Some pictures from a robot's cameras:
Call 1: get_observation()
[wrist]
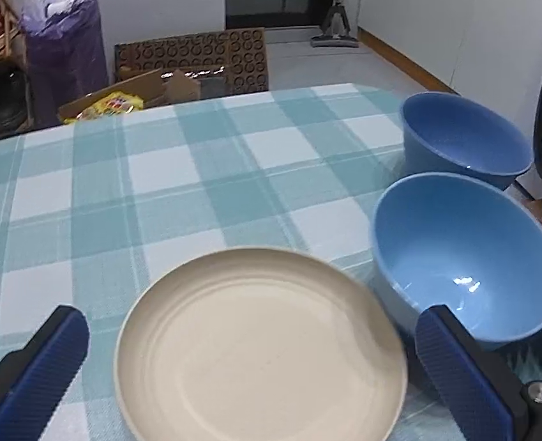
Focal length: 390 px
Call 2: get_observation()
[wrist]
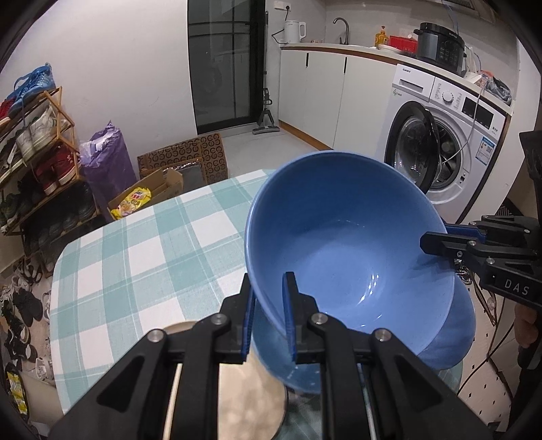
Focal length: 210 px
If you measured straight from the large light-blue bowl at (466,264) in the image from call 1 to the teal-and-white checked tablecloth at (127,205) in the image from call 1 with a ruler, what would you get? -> Around 34.8cm
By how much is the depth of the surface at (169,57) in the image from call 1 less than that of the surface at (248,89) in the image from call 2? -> 50.9cm
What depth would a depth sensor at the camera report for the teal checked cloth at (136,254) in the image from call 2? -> Around 35.2cm
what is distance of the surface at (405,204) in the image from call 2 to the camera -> Around 16.5cm
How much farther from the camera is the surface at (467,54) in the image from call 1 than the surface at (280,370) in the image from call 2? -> 118.1cm
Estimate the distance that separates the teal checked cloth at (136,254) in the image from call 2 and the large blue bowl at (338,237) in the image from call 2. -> Around 37.2cm
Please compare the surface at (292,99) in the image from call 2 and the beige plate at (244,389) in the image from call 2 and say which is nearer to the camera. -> The beige plate at (244,389) in the image from call 2
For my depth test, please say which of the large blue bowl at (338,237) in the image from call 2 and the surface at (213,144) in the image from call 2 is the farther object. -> The surface at (213,144) in the image from call 2
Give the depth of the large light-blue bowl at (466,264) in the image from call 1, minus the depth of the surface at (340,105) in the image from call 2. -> -87.3cm
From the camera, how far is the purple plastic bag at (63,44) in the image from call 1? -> Around 72.1cm
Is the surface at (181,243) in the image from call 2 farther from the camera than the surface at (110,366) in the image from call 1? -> Yes
